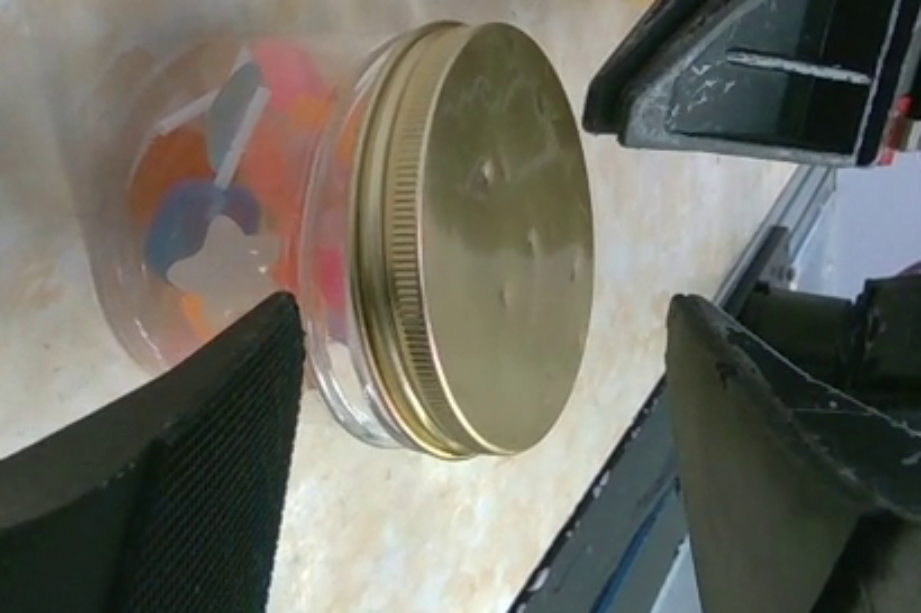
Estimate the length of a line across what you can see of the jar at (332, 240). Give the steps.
Actual size ~ 10.2 cm
Endpoints: (99, 240), (591, 240)
Size in the image = 591 - 99 = 492 px
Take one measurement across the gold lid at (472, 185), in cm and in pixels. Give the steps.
Actual size ~ 7.5 cm
Endpoints: (472, 28), (472, 454)
Size in the image = 454 - 28 = 426 px
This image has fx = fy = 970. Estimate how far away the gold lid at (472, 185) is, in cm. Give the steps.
Depth = focal length * actual size / size in the image = 970 * 7.5 / 426 = 17.1 cm
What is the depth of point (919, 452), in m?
0.089
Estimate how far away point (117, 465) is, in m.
0.082
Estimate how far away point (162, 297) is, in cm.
19.1
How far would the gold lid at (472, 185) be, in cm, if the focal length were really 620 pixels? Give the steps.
Depth = focal length * actual size / size in the image = 620 * 7.5 / 426 = 10.9 cm
